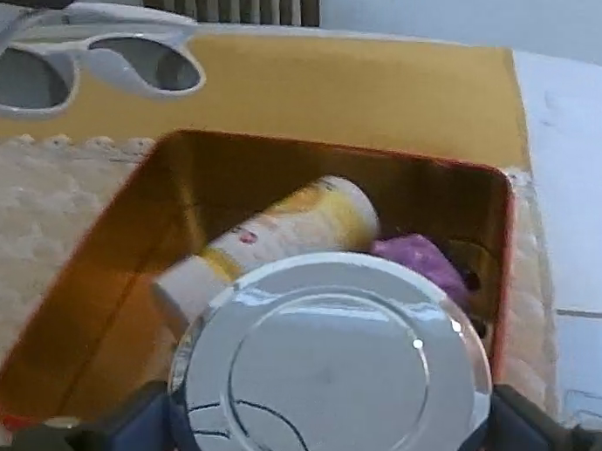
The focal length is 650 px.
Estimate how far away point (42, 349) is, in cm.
25.1
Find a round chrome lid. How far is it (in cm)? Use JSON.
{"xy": [330, 386], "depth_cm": 12.2}
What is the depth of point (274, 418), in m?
0.118
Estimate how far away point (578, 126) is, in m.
0.440
